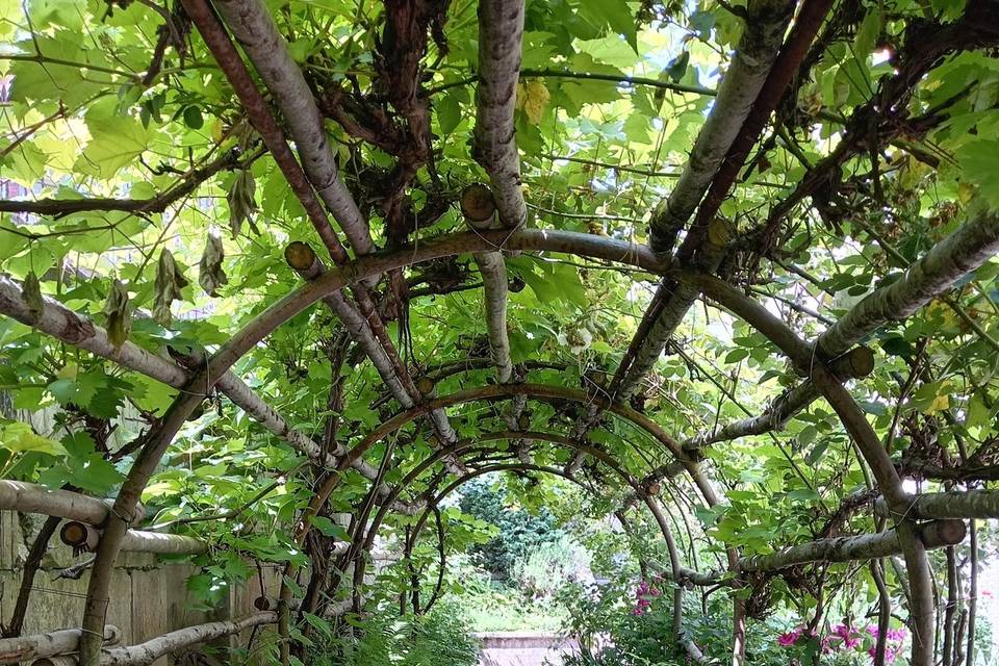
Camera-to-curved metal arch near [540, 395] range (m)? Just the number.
4.75
